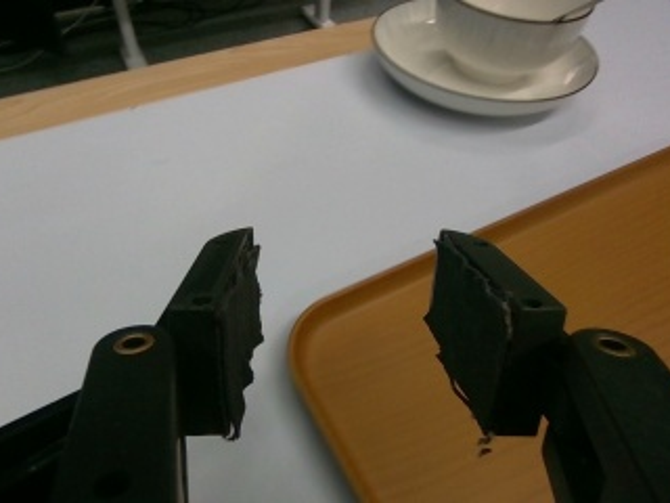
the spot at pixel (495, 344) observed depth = 80 mm
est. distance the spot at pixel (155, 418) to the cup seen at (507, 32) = 349 mm
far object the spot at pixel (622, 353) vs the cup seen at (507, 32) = The cup seen at (507, 32)
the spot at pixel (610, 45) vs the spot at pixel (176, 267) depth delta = 215 mm
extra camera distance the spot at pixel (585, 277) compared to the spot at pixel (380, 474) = 77 mm
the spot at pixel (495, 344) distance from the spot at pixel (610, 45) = 504 mm
